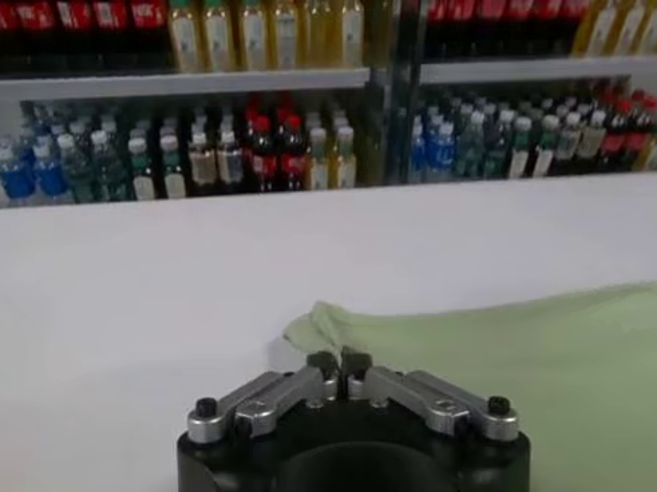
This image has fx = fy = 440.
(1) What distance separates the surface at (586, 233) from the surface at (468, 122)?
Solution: 900 millimetres
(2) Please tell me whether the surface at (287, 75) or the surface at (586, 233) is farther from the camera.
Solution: the surface at (287, 75)
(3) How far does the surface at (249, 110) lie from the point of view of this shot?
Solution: 1123 millimetres
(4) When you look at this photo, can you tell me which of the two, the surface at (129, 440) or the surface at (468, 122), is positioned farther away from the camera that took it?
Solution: the surface at (468, 122)
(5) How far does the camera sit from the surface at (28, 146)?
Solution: 1032 millimetres
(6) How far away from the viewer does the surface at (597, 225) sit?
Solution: 353 millimetres
